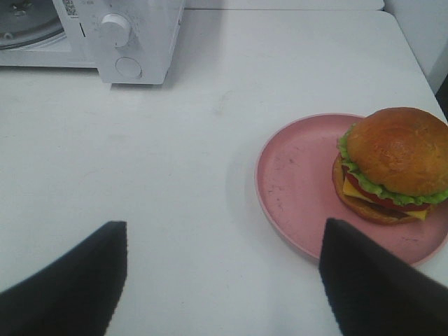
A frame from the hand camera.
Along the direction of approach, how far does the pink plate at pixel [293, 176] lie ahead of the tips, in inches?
11.0 in
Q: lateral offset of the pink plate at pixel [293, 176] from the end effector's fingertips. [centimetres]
Right 9.0 cm
